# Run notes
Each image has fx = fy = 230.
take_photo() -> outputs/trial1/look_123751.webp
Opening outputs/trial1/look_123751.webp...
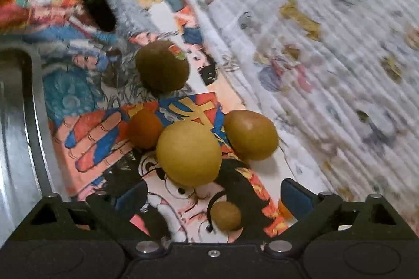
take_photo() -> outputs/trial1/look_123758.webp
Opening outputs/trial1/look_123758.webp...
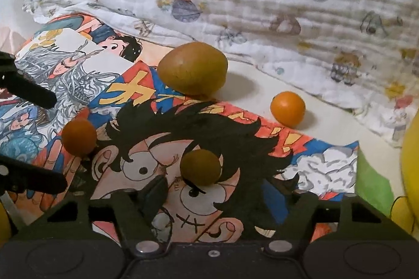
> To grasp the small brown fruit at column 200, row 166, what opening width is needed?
The real width of the small brown fruit at column 200, row 166 is roughly 3.1 cm.
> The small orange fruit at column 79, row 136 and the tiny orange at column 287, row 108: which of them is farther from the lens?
For the small orange fruit at column 79, row 136 versus the tiny orange at column 287, row 108, the deeper object is the tiny orange.
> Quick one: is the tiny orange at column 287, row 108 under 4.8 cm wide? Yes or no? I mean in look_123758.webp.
yes
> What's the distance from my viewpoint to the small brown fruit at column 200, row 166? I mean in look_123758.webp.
The estimated depth of the small brown fruit at column 200, row 166 from the camera is 15.8 cm.
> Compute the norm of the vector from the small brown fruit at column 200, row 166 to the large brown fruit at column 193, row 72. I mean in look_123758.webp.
Measured in 3D, the distance from the small brown fruit at column 200, row 166 to the large brown fruit at column 193, row 72 is 9.2 cm.
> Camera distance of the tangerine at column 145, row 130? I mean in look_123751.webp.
The z-distance from the camera to the tangerine at column 145, row 130 is 19.4 cm.
